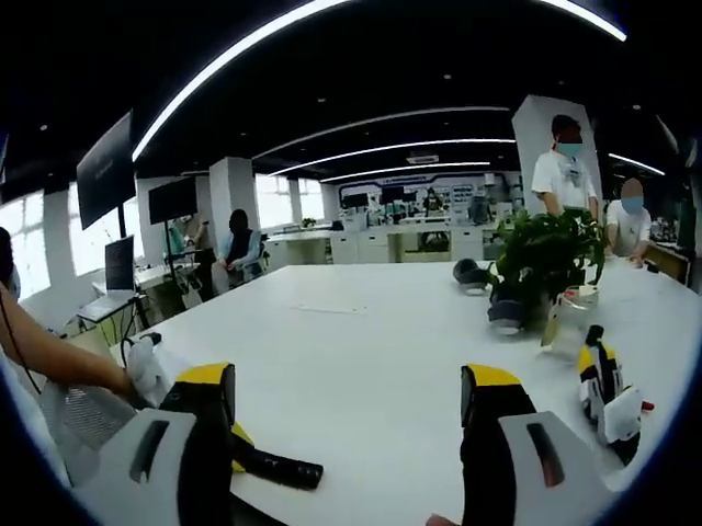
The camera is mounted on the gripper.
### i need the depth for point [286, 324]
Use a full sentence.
The range from the camera to point [286, 324] is 637mm.

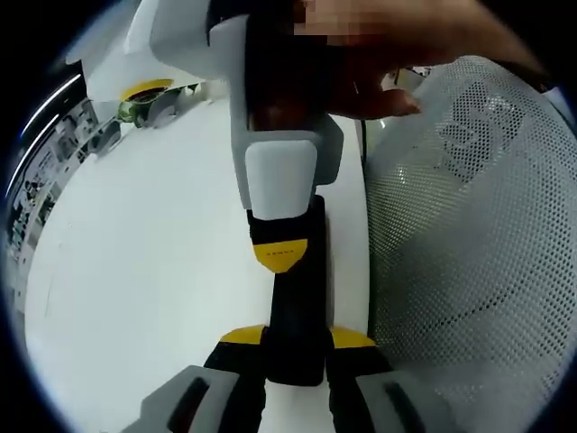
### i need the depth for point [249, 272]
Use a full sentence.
The range from the camera to point [249, 272] is 144mm.

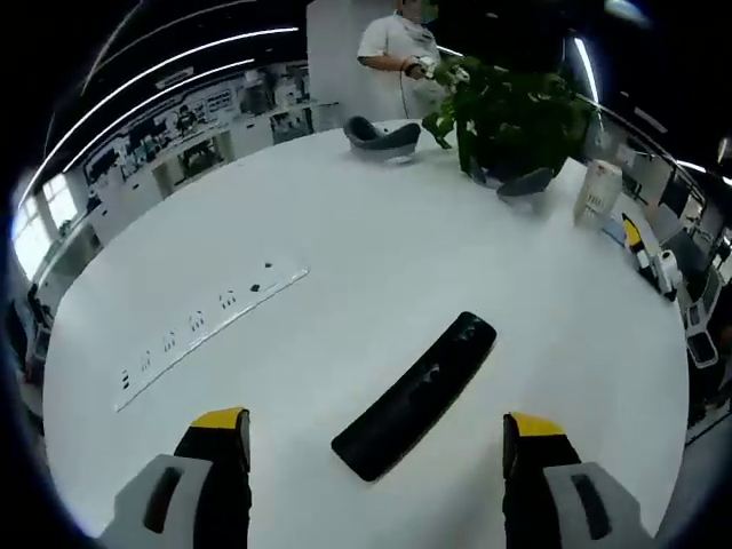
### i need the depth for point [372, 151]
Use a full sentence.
The range from the camera to point [372, 151] is 430mm.

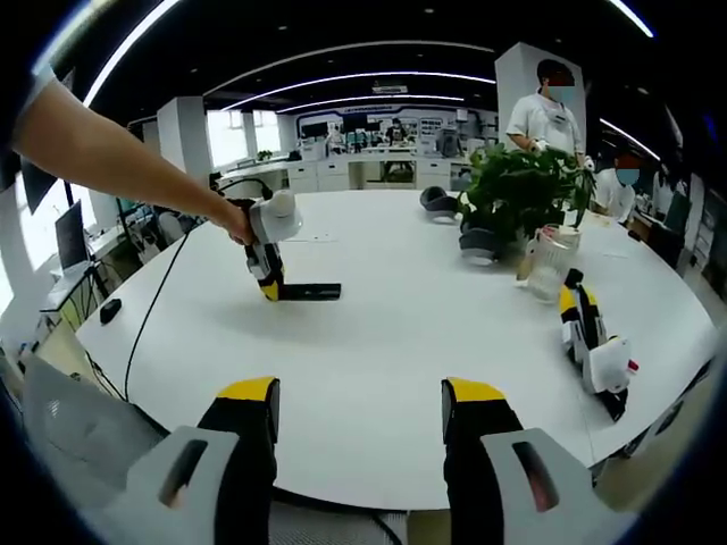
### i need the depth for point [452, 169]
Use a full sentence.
The range from the camera to point [452, 169] is 2260mm.

